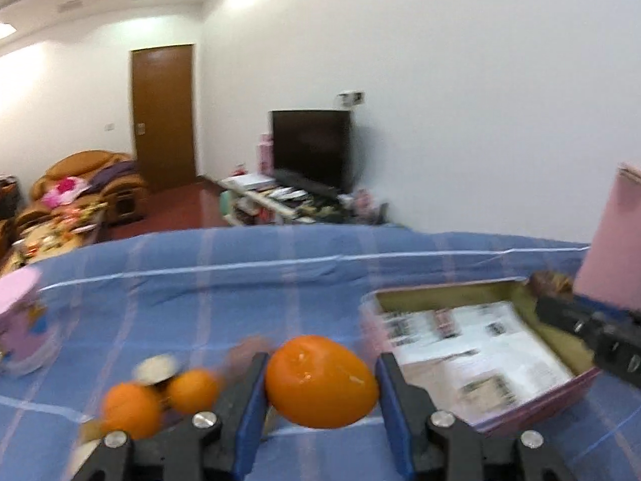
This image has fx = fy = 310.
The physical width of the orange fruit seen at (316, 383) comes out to 4.0 cm.
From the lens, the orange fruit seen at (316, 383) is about 9.8 cm away.
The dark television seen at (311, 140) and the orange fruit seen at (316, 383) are 175.8 cm apart.
